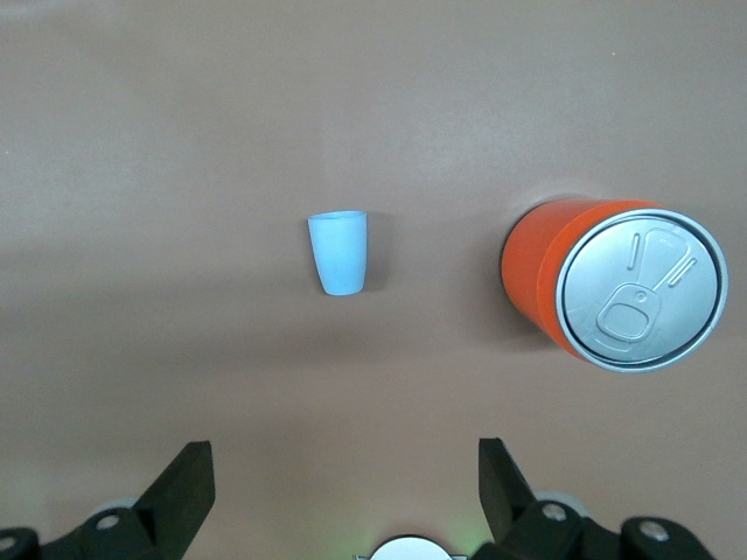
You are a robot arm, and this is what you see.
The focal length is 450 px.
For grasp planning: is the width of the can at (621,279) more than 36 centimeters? No.
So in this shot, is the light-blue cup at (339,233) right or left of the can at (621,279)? left
